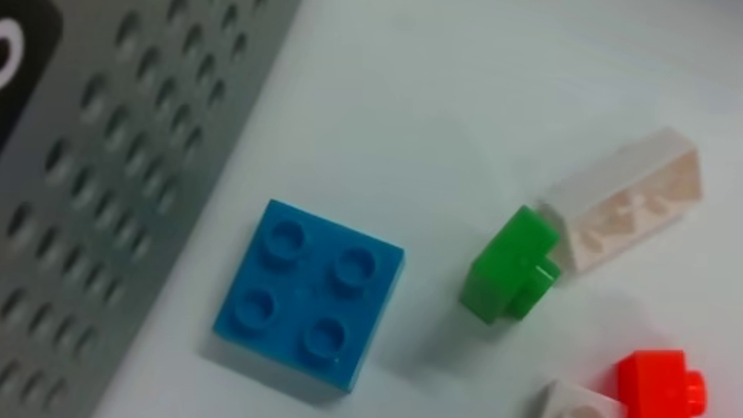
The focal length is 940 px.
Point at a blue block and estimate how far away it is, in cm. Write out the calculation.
Position in the image: (310, 301)
Edges: (281, 361), (337, 224)
Span in pixels = sqrt((337 - 281)^2 + (361 - 224)^2) = 148 px
True span ≈ 3.1 cm
Depth = focal length * true span / span in pixels = 940 * 3.1 / 148 = 19.7 cm
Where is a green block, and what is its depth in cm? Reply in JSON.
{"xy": [514, 267], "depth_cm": 17.2}
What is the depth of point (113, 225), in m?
0.15
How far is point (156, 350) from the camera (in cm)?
20.3
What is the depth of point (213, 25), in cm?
16.1
